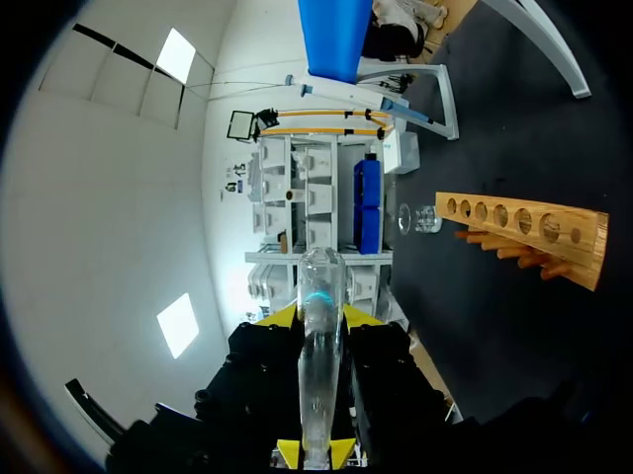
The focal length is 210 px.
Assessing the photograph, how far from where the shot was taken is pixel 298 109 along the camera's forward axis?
217.2 cm

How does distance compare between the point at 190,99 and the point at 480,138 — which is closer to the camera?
the point at 480,138

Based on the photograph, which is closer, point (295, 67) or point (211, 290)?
point (295, 67)

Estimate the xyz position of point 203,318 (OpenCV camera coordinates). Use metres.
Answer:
(-1.605, 1.204, 2.344)

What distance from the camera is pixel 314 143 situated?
207.9 cm

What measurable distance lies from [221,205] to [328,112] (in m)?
1.713

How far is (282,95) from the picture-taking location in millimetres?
2146

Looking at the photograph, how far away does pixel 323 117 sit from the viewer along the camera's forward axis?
6.968 ft

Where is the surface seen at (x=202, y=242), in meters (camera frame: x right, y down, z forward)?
(-1.575, 0.159, 2.460)

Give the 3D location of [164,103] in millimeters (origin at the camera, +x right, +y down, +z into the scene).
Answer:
(-1628, -1330, 1404)

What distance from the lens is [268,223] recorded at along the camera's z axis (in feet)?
6.549

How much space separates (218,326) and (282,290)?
161.8 cm

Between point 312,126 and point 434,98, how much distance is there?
6.716 ft

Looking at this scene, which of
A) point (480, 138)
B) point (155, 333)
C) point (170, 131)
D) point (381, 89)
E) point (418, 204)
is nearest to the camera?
point (480, 138)

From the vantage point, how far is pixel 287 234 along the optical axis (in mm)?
1920

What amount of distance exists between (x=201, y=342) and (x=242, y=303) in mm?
857

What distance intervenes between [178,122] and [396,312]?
10.527 feet

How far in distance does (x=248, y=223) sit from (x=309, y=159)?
1.183 m

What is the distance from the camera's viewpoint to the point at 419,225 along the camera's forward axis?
0.392 meters

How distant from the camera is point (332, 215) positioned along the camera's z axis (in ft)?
6.084

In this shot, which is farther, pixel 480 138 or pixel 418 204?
pixel 418 204

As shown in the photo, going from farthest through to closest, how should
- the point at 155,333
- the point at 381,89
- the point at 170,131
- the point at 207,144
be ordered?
the point at 207,144 > the point at 381,89 > the point at 170,131 > the point at 155,333

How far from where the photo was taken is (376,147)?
179.9cm
